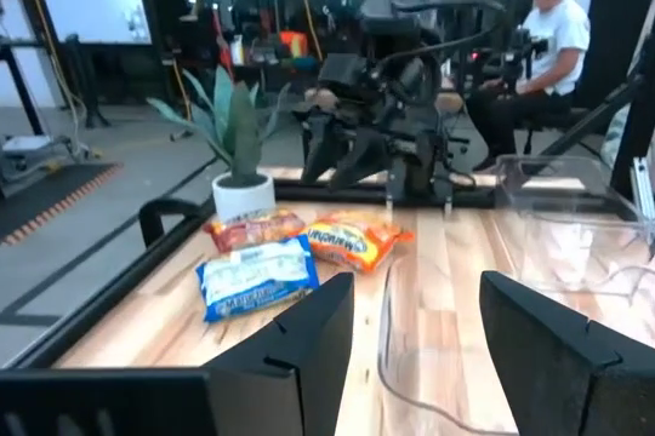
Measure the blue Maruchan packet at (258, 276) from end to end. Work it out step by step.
Real span ~ 13.8 cm
Edge pixels: (202, 292), (313, 261)
Span in pixels = sqrt((313 - 202)**2 + (292 - 261)**2) = 115 px
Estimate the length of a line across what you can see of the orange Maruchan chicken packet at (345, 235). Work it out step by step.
Real span ~ 13.1 cm
Edge pixels: (309, 224), (391, 250)
Span in pixels = sqrt((391 - 309)**2 + (250 - 224)**2) = 86 px
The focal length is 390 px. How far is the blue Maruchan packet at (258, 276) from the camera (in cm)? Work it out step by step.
Distance = focal length * real span / span in pixels = 390 * 13.8 / 115 = 46.8 cm
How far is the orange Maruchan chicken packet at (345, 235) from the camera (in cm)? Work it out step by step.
Distance = focal length * real span / span in pixels = 390 * 13.1 / 86 = 59.4 cm
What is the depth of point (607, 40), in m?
2.823
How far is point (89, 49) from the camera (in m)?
4.708
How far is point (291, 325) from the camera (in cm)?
7.3
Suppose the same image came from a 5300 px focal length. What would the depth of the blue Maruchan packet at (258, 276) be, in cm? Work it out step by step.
Distance = focal length * real span / span in pixels = 5300 * 13.8 / 115 = 636.0 cm
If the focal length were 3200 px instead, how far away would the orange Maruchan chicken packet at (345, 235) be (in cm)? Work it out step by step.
Distance = focal length * real span / span in pixels = 3200 * 13.1 / 86 = 487.4 cm
